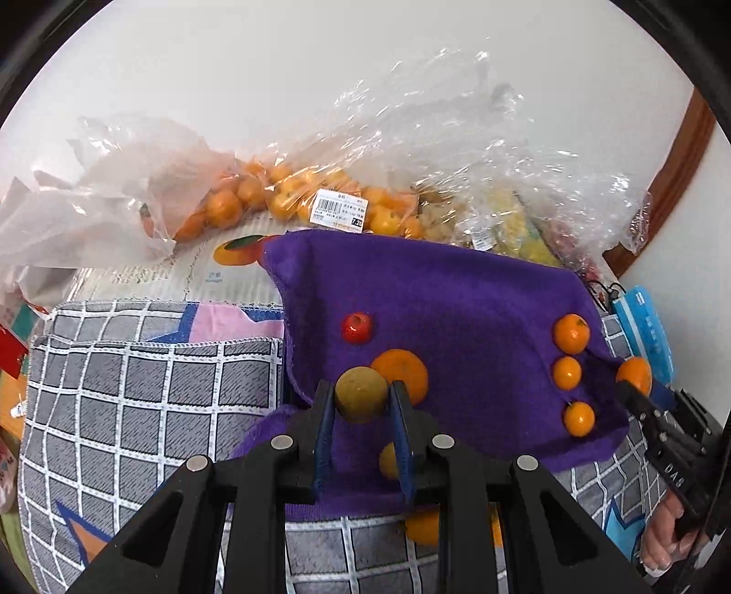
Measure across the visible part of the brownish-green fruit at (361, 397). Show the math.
Actual size ~ 2.5 cm
Edges: (361, 366), (361, 423)
Apparent size = 423 - 366 = 57 px
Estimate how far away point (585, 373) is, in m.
0.236
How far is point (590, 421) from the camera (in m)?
0.179
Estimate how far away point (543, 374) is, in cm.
22.8
